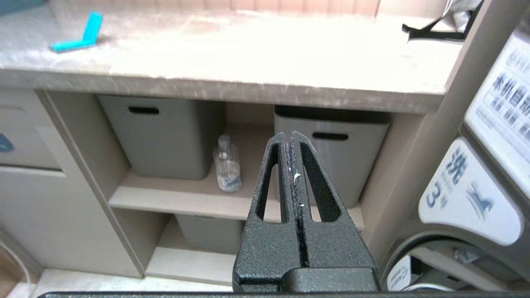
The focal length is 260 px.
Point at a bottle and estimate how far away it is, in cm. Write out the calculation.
Pixel: (225, 152)
Edge pixels: (215, 164), (238, 162)
Size in pixels = √((238 − 215)² + (164 − 162)²) = 23 px
Physical size ≈ 6.5 cm
Depth = focal length × physical size / size in pixels = 260 × 6.5 / 23 = 73.5 cm
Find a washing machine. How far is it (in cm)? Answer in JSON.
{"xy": [461, 248], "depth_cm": 33.9}
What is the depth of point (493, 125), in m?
0.28
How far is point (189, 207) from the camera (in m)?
0.75
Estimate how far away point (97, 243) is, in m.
0.87
